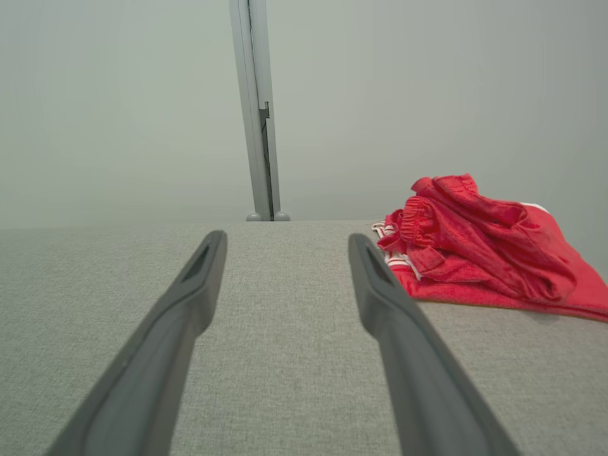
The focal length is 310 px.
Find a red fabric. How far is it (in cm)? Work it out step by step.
Pixel: (491, 254)
Endpoints: (501, 307), (514, 202)
Size in pixels = √((514 - 501)² + (307 - 202)²) = 106 px
Actual size ≈ 9.3 cm
Distance = focal length × actual size / size in pixels = 310 × 9.3 / 106 = 27.2 cm
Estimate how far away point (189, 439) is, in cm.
18.9
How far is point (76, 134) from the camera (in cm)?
72.8
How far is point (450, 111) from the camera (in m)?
0.627
